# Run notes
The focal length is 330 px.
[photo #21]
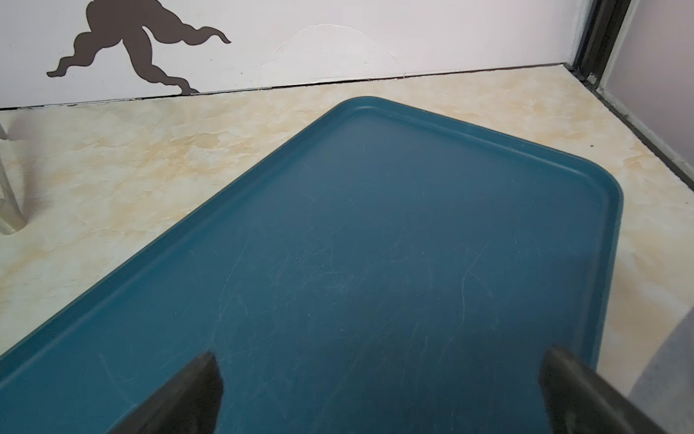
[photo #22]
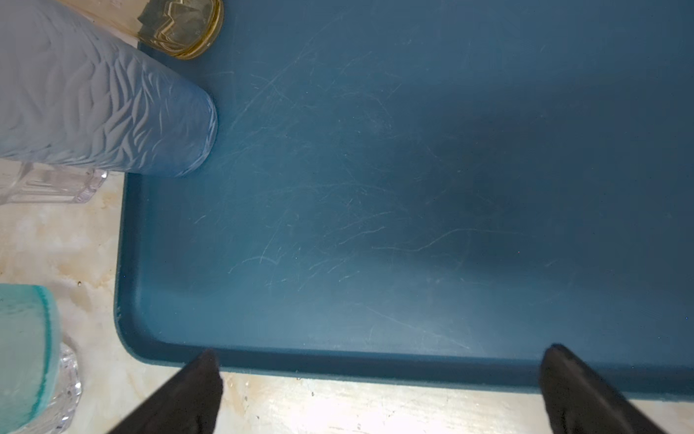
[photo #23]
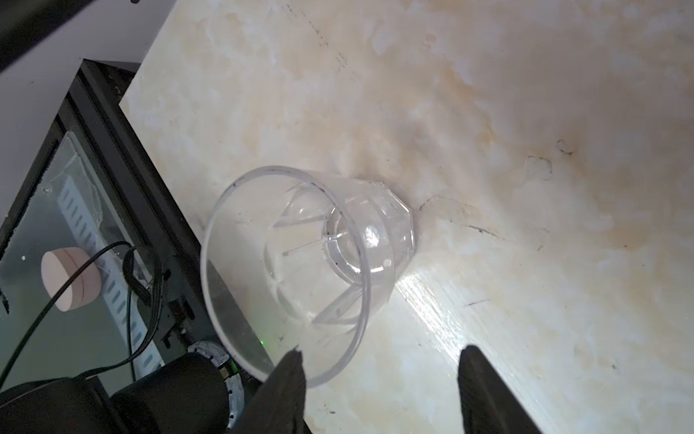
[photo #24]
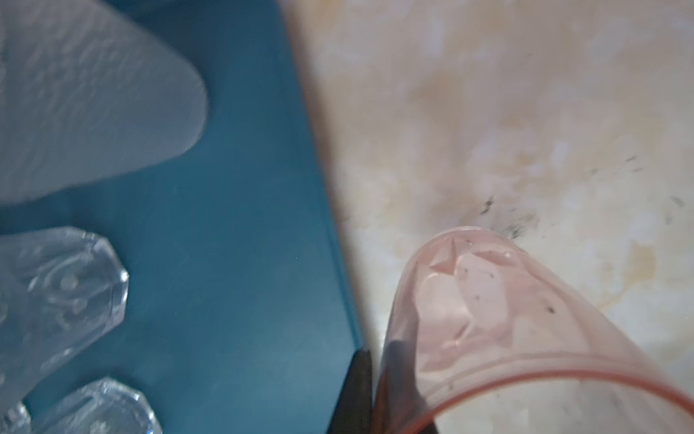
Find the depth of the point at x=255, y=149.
~18.3 centimetres
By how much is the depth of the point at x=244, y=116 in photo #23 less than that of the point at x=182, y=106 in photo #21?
16.8 centimetres
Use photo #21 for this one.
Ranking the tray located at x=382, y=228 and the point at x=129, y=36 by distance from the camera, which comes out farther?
the point at x=129, y=36
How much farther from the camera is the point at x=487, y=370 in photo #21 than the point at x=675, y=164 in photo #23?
4.2 centimetres
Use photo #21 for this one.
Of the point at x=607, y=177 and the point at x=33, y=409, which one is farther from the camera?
the point at x=607, y=177
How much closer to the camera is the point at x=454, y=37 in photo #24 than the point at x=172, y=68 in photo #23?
13.4 centimetres
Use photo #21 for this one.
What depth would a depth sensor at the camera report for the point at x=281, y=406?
~18.2 centimetres
